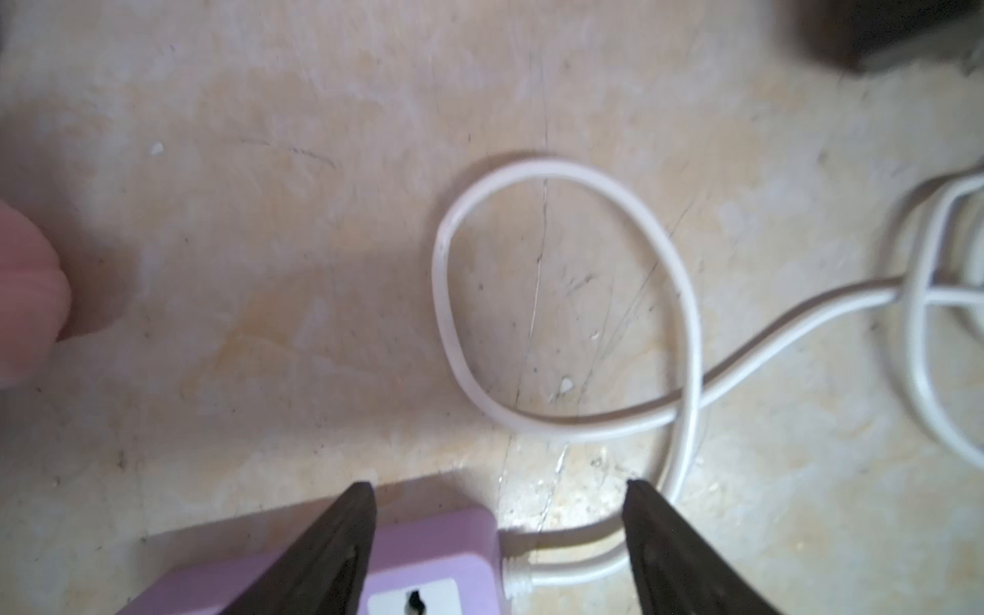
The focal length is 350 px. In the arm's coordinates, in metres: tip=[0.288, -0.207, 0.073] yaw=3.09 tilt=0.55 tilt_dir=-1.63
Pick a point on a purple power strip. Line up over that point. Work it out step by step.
Purple power strip: pixel (435, 552)
Going straight down, the gripper lands at: (496, 432)
Offset right in the image ≈ -0.024 m
Offset up in the image ≈ -0.037 m
Image right, in the arm's axes = (cos(yaw), sin(yaw)) = (cos(3.09), sin(3.09)) = (-0.999, 0.052)
Image up, in the arm's axes = (-sin(yaw), cos(yaw)) = (-0.052, -0.999)
Move = offset right × image right + offset up × image up = -0.024 × (-0.999, 0.052) + (-0.037) × (-0.052, -0.999) = (0.026, 0.036) m
Target = tip + move = (0.288, -0.207) + (0.026, 0.036) = (0.314, -0.171) m
Length of the move = √(0.026² + 0.036²) = 0.044 m
Lined up to begin with (within 0.02 m)? 0.044 ≥ 0.02, so no
